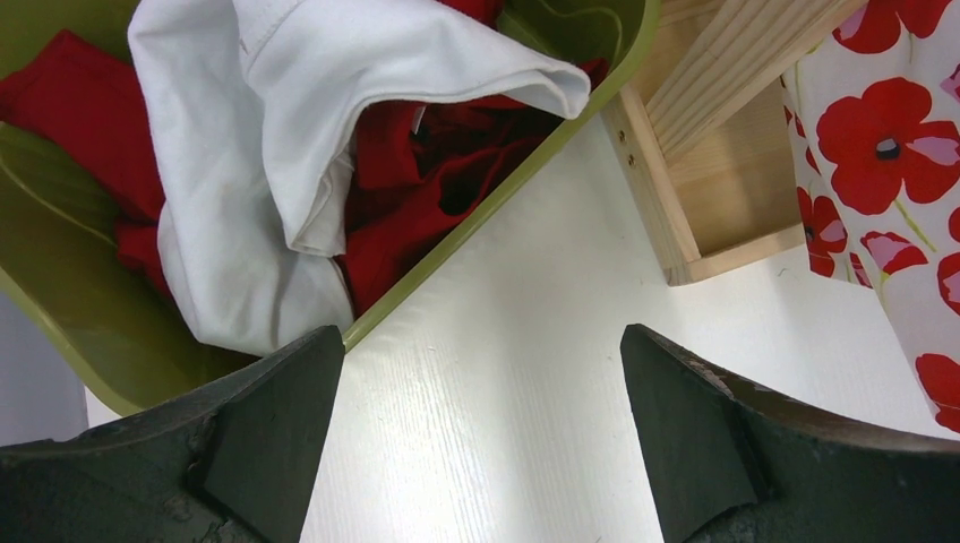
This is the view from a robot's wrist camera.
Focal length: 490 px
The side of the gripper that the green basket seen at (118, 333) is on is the left.
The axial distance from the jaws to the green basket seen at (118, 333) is 3 in.
